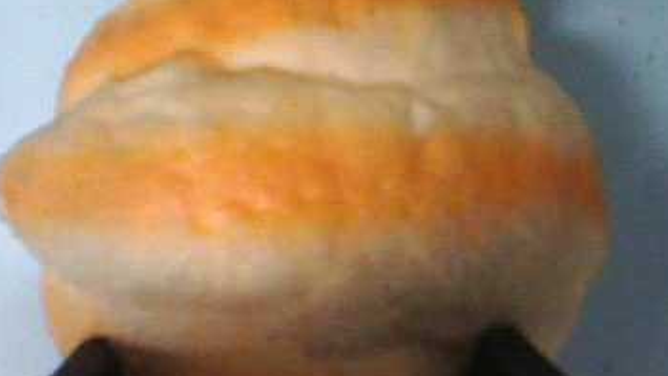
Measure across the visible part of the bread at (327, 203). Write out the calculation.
Actual size: about 7.4 cm
Edges: (47, 318), (574, 103)
Size in the image = sqrt((574 - 47)^2 + (318 - 103)^2) = 569 px
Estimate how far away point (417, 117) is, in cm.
10.9
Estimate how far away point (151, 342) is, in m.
0.110
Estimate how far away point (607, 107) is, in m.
0.153
